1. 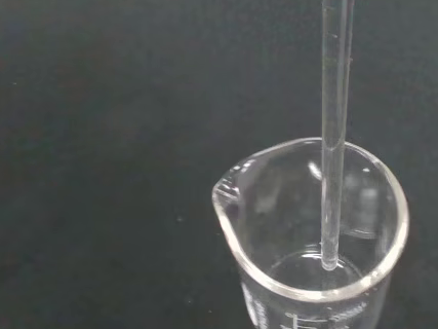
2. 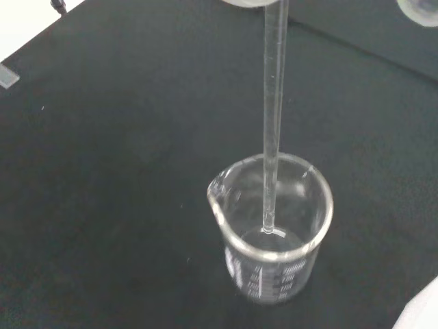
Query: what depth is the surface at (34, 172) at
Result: 38.9 cm
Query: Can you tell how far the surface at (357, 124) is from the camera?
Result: 39.6 cm
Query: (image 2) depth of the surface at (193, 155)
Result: 38.8 cm
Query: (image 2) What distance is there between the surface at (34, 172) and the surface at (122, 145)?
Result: 8.3 cm
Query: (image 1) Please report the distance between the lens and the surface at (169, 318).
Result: 31.8 cm
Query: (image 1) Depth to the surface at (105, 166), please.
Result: 37.6 cm
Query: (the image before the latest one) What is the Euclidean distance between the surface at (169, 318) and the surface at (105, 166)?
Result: 10.5 cm
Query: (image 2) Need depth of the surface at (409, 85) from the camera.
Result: 42.0 cm
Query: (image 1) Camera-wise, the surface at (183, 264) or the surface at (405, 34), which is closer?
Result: the surface at (183, 264)
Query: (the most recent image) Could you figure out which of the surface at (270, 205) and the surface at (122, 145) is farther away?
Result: the surface at (122, 145)
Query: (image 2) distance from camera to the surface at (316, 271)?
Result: 32.1 cm
